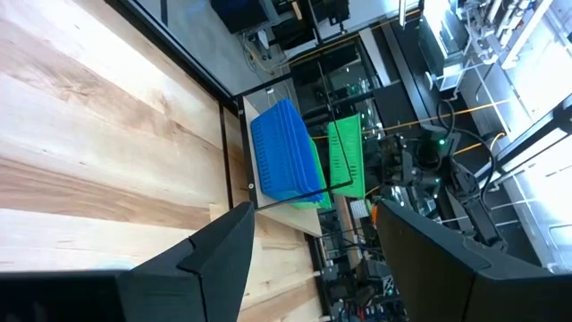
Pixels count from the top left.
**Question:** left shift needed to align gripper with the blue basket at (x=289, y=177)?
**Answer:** Yes

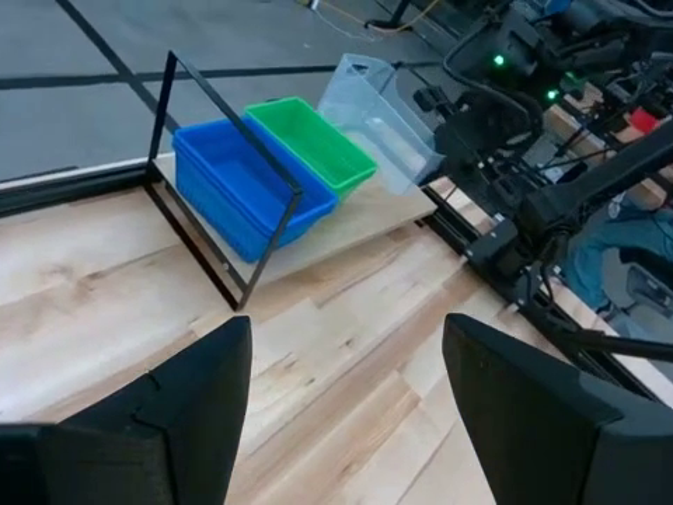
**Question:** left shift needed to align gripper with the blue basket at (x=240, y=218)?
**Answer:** Yes

